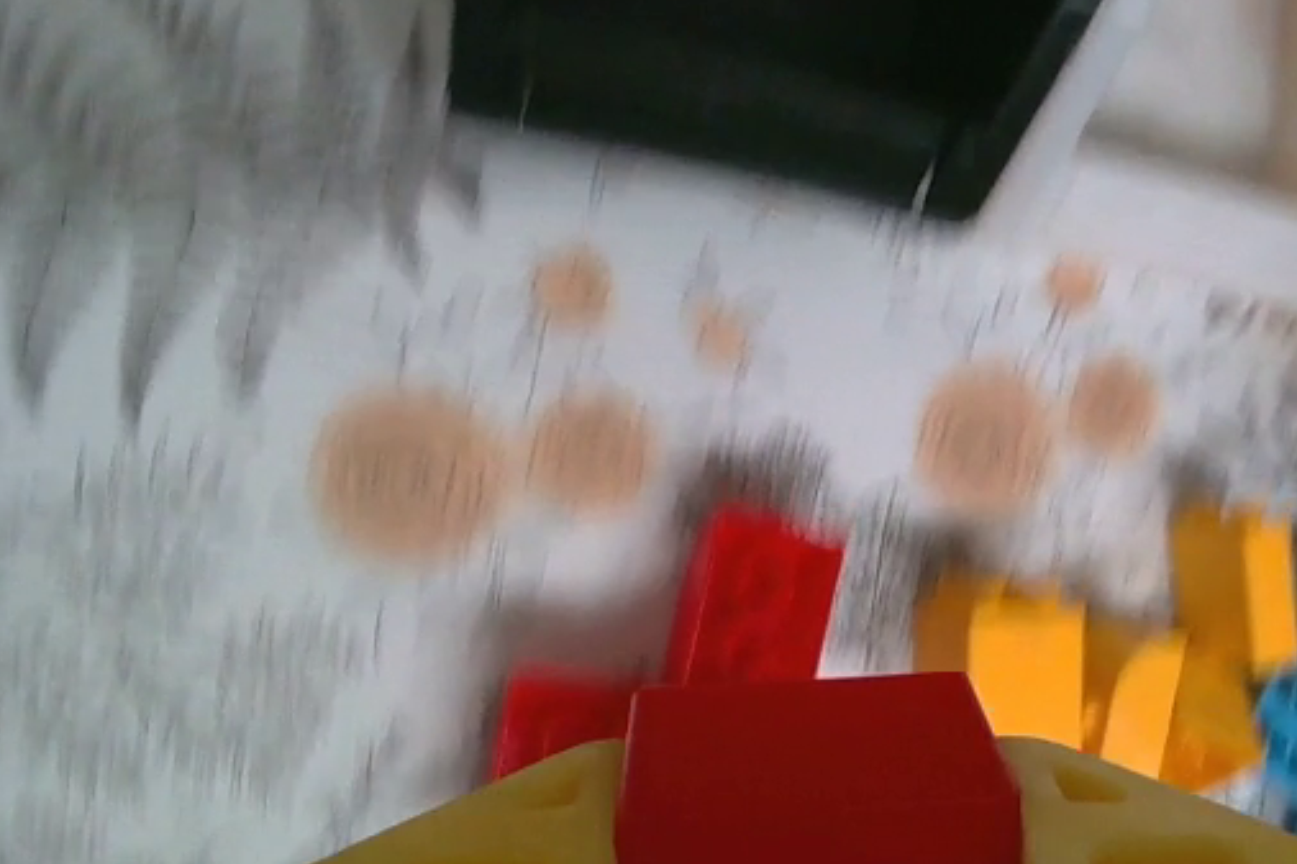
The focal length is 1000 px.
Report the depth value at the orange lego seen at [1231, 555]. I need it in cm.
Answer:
26.7 centimetres
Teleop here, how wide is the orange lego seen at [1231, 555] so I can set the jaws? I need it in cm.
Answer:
3.3 centimetres
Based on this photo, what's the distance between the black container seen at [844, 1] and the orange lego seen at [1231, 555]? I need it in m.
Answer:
0.178 metres
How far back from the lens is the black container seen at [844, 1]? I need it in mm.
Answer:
256 millimetres
